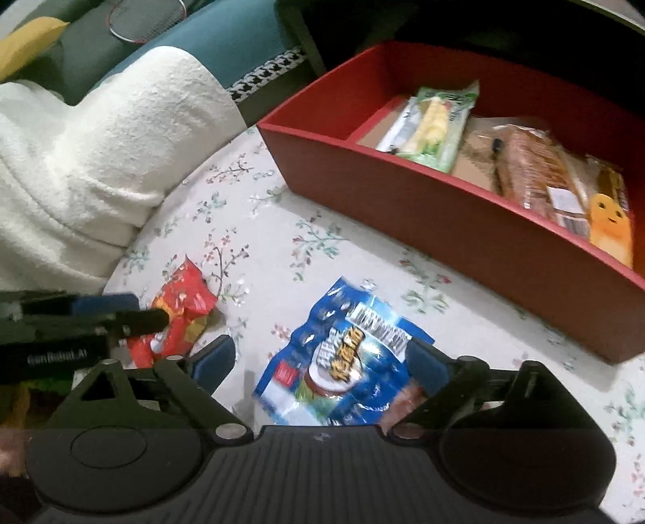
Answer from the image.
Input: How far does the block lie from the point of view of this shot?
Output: I can't see the block here.
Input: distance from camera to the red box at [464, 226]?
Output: Approx. 13.6 cm.
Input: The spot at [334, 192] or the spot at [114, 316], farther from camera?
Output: The spot at [334, 192].
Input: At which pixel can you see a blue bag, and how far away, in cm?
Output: [343, 359], 14.7 cm
